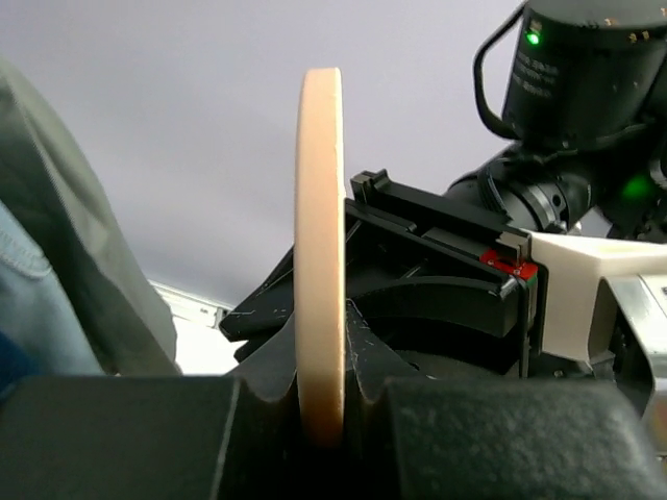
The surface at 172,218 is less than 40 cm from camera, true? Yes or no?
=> No.
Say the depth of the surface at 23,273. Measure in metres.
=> It's roughly 0.203 m from the lens.
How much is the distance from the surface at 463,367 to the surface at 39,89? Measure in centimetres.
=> approx 56.7 cm
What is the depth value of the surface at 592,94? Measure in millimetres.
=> I'd say 165 mm.
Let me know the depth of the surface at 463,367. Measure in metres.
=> Approximately 0.165 m.
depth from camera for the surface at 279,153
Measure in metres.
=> It's roughly 0.558 m from the lens.
